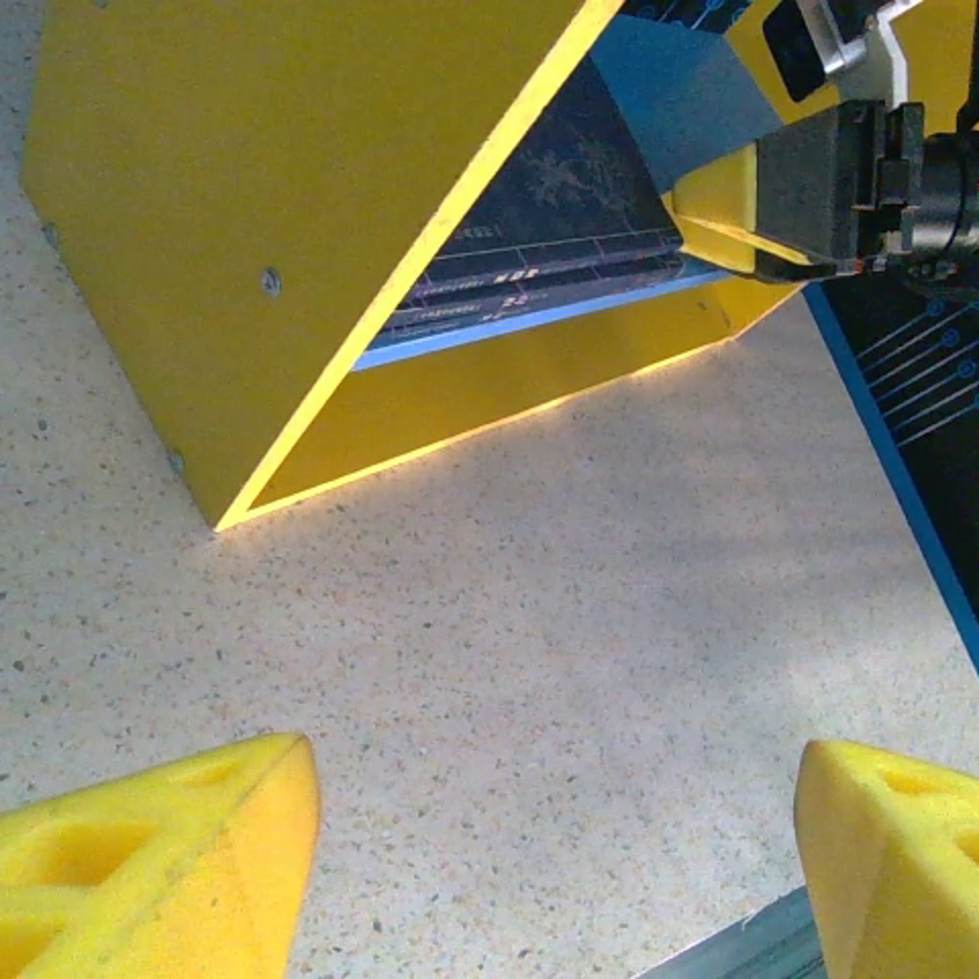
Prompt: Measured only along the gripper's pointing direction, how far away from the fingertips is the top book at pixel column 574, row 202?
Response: 11.2 inches.

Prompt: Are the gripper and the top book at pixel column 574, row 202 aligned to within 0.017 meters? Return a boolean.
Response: False

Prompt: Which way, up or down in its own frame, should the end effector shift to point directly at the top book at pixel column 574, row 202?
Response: Up.

